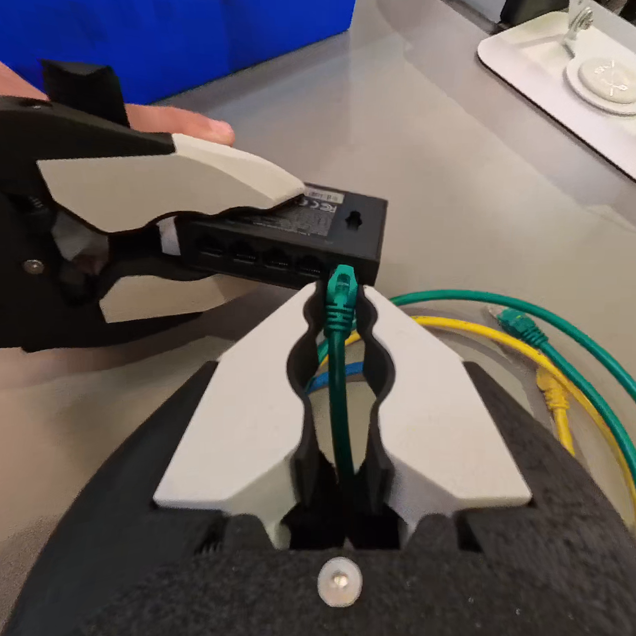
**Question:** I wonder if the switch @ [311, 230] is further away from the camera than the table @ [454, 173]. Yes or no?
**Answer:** No.

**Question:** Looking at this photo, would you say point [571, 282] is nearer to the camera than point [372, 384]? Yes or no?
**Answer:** No.

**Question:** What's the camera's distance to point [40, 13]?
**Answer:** 0.212 metres.

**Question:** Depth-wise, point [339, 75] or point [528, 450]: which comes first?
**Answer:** Point [528, 450].

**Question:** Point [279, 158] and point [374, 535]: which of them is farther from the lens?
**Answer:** Point [279, 158].

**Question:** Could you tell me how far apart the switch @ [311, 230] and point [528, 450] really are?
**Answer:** 0.116 metres.

